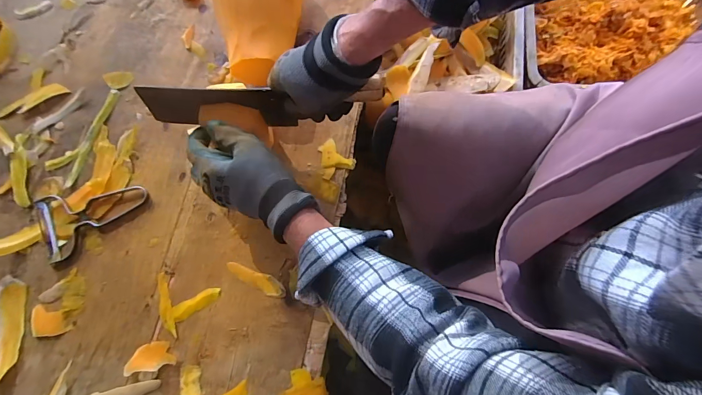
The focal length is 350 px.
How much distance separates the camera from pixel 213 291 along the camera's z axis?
1.436 feet

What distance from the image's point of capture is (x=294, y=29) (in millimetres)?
461

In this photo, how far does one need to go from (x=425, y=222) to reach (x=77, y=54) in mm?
587

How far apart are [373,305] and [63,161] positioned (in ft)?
1.61

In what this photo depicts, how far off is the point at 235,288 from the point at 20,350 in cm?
26.2

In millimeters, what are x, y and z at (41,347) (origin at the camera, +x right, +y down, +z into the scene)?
(-374, 181, 423)

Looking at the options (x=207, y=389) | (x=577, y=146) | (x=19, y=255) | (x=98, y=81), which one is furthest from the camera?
(x=98, y=81)

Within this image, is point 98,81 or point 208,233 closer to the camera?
point 208,233

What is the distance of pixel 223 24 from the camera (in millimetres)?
442

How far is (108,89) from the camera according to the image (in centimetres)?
52.4

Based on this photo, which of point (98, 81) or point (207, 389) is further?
point (98, 81)

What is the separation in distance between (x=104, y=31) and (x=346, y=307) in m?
0.58

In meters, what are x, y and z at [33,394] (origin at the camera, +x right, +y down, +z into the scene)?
(-0.369, 0.229, 0.407)

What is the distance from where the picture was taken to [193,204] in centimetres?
47.2

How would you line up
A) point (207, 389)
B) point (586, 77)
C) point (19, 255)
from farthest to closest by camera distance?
point (586, 77)
point (19, 255)
point (207, 389)

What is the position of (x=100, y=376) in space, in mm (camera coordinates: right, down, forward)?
(-294, 210, 412)

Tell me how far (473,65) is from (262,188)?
1.542 feet

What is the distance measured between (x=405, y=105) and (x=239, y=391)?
374 mm

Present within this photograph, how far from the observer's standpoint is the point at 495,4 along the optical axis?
282 millimetres

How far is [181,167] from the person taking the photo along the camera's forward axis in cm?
49.3

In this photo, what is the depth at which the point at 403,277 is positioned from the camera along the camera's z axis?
1.033 ft

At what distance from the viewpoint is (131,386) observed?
40.7cm

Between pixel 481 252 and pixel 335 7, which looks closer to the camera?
pixel 481 252
